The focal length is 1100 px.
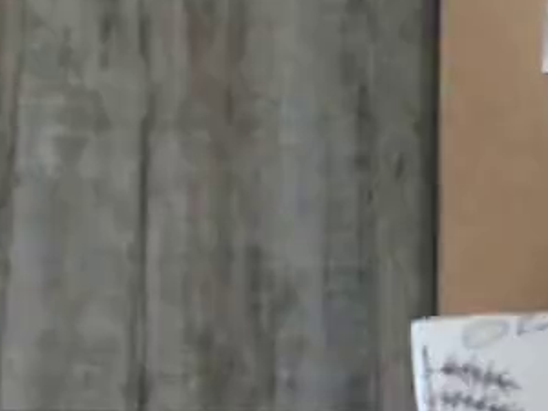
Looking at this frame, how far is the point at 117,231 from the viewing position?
1.365ft

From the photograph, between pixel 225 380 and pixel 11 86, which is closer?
pixel 225 380

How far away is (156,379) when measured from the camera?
15.77 inches

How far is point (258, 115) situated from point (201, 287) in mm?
69

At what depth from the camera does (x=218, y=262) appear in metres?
0.411

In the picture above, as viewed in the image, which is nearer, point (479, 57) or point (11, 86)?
point (479, 57)

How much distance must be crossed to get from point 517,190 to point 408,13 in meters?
0.122

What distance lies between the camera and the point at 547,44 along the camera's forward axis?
0.334m

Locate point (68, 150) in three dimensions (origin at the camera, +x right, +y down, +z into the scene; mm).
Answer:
(-76, -20, 425)

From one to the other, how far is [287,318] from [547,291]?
11.1 centimetres

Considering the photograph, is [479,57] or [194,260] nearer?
[479,57]

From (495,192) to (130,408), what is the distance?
6.12 inches

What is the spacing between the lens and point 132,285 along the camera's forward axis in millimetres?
410

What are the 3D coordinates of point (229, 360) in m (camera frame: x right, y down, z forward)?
(-0.016, 0.056, 0.401)

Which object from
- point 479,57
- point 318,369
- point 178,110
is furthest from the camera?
point 178,110

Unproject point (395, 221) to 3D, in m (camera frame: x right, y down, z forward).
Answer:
(0.045, 0.006, 0.410)

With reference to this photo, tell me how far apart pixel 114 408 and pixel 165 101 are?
116mm

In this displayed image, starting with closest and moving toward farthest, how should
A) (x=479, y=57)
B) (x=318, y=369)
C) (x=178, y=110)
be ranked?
(x=479, y=57)
(x=318, y=369)
(x=178, y=110)

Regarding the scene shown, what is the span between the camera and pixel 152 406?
398mm

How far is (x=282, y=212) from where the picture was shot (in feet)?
1.358

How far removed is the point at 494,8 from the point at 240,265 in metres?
0.132

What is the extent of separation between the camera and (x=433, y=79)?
1.387 feet

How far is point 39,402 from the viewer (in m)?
0.401
